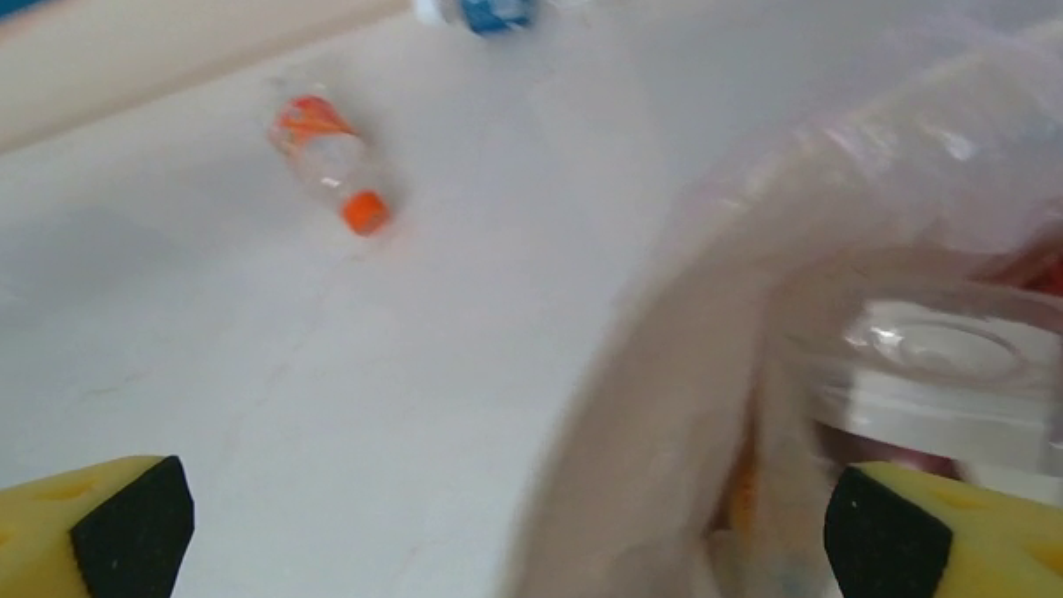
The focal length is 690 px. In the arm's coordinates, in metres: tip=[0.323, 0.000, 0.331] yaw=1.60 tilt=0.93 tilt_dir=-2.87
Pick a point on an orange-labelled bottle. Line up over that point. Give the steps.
Orange-labelled bottle: pixel (318, 148)
Going straight down, the gripper lands at: (569, 509)
Error right in the image ≈ -0.231 m
Error up in the image ≈ 0.264 m
Image right, in the arm's axes = (cos(yaw), sin(yaw)) = (cos(1.60), sin(1.60)) = (-0.029, 1.000)
Image up, in the arm's axes = (-sin(yaw), cos(yaw)) = (-1.000, -0.029)
Move = error right · image right + error up · image up = -0.231 · (-0.029, 1.000) + 0.264 · (-1.000, -0.029) = (-0.257, -0.239) m
Goal = tip + move = (0.323, 0.000) + (-0.257, -0.239) = (0.066, -0.239) m
Distance to move = √((-0.257)² + (-0.239)²) = 0.351 m
Lined up to begin with (within 0.02 m)? 0.351 ≥ 0.02, so no
